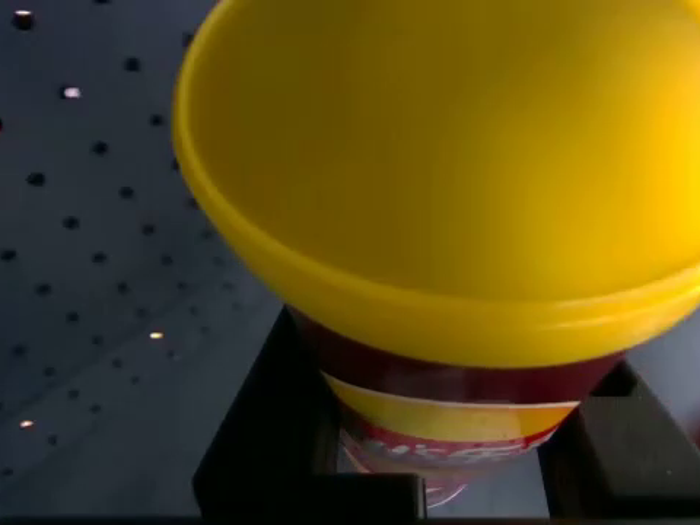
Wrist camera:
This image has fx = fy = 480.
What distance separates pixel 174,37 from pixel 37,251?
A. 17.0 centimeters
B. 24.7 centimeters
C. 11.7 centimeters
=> C.
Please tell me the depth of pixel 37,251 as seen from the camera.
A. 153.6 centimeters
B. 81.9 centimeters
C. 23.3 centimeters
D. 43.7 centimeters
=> C.
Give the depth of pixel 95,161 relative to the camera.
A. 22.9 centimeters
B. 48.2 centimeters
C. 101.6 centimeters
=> A.
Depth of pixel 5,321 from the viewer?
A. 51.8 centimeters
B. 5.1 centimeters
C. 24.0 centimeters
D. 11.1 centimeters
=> C.
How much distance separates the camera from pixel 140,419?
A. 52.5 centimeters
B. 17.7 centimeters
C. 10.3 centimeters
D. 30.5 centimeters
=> D.
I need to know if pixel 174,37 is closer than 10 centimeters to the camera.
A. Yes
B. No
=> B.
